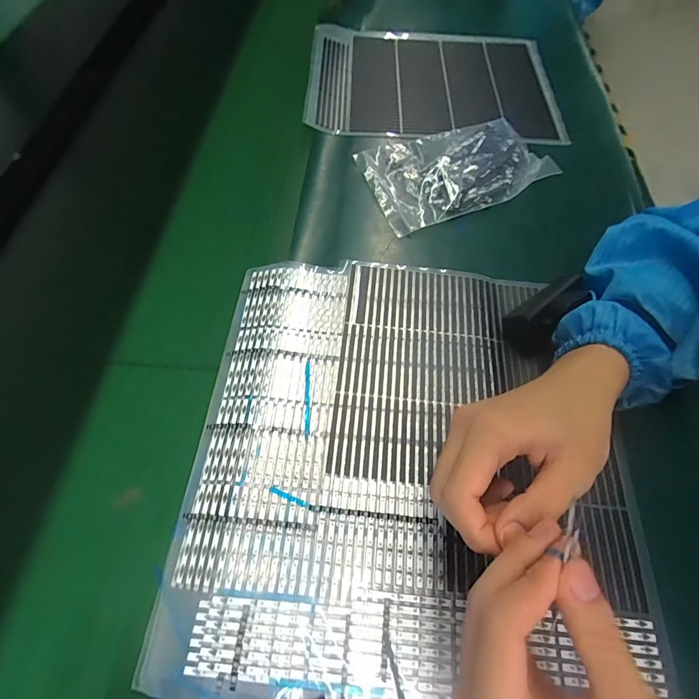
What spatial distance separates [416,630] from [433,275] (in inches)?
10.61

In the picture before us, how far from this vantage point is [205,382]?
1.070 ft

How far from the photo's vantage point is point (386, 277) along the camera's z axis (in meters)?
0.363

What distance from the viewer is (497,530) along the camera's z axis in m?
0.209

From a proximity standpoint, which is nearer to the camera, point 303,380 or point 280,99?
point 303,380

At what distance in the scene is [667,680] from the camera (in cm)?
23.5

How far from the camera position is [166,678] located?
23.0 cm

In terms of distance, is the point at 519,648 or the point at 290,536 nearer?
the point at 519,648

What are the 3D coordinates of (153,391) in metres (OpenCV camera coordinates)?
(-0.159, 0.034, 0.326)

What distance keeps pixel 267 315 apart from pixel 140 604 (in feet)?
0.721

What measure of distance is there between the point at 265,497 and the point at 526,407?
0.177 meters

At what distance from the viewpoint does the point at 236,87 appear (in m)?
0.597

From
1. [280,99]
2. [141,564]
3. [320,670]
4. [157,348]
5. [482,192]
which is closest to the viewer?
[320,670]

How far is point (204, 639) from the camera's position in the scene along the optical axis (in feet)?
0.772

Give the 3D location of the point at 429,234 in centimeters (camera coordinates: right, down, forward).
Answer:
(7.8, -11.4, 39.5)

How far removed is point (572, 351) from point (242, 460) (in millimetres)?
244

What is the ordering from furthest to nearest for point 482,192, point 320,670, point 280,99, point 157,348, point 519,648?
point 280,99 > point 482,192 > point 157,348 > point 320,670 > point 519,648

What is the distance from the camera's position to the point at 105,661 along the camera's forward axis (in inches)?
9.68

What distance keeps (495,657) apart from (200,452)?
21.9 centimetres

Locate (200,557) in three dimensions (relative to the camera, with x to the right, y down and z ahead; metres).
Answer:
(-0.095, 0.133, 0.256)

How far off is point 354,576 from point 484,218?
33.7cm

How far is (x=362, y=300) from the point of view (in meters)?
0.351

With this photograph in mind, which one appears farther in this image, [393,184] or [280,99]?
[280,99]
